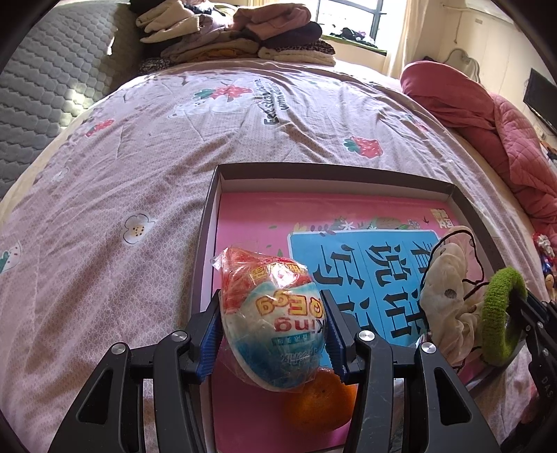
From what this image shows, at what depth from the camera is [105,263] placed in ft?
0.446

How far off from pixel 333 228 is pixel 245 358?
134 mm

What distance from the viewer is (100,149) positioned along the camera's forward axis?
234mm

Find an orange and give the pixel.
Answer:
(322, 406)

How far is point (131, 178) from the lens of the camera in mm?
198

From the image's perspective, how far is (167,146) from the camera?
236mm

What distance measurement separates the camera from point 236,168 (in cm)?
18.6

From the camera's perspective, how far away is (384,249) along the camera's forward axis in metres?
0.172

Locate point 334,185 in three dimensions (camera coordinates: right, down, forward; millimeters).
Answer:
(59, -53, 205)

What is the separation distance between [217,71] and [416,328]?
71.2 cm

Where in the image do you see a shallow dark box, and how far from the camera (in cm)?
(334, 176), 20.1 cm

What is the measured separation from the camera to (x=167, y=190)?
0.187 meters

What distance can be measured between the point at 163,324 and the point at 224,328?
0.065 m

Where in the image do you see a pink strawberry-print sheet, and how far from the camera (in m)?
(139,174), 0.202 m

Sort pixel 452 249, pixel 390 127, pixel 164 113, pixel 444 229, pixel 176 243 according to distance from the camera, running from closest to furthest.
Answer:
pixel 452 249
pixel 176 243
pixel 444 229
pixel 164 113
pixel 390 127

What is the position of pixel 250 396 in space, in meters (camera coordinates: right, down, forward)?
(-0.014, 0.092, 0.100)

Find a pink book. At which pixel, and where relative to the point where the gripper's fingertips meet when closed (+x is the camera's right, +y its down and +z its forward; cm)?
(279, 216), offset (0.3, -5.4, 5.5)

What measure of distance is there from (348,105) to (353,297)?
0.410 metres

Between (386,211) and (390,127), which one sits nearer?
(386,211)

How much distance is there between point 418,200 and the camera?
218mm

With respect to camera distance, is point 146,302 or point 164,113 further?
point 164,113

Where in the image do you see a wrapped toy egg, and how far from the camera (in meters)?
(275, 321), 0.081 meters
